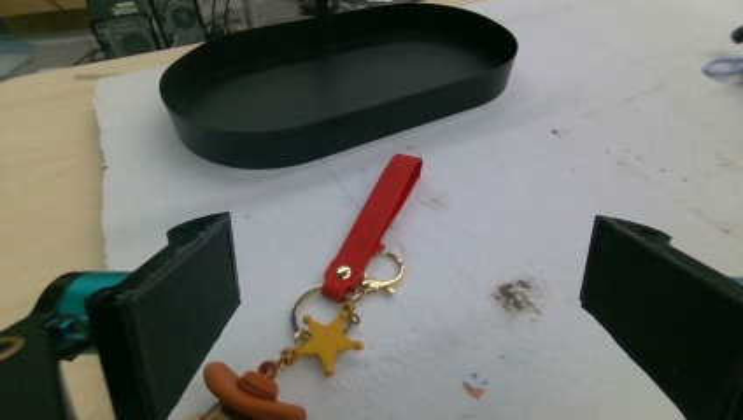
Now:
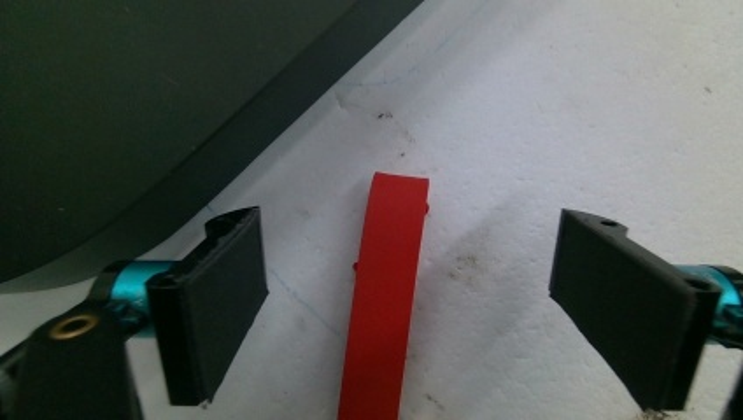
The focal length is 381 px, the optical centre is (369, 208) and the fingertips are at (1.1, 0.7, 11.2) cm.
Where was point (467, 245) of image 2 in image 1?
[436, 195]
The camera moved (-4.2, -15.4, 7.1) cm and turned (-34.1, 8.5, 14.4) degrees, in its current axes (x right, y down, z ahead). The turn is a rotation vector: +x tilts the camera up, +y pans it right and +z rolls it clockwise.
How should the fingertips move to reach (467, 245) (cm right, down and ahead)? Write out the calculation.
In image 1: (436, 195)
Lens distortion: small
With the camera's turn undone = (436, 195) rotated by (34.1, -8.5, -14.4) degrees = (347, -79)
Shift in y = -79 - 245 = -324 px
Pixels from centre = -79 - 208 = -287 px
Depth = (focal length · move down - pixels from centre · move ahead) / shift = (381 · (-15.4) - (-287) · 7.1) / (-324) = (-5867.4 - (-2037.7)) / (-324) = -3829.7 / (-324) = 11.8 cm
Right of the camera = (x - centre x) · depth / focal length = (467 - 369) · 11.8 / 381 = 3.0 cm
Down from the camera = (y - centre y) · depth / focal length = (245 - 208) · 11.8 / 381 = 1.1 cm
Offset = (right, down, depth) - fingertips = (3.0, 1.1, 11.8) - (1.1, 0.7, 11.2) = (1.9, 0.4, 0.6) cm
Is that point where the fingertips would close? yes
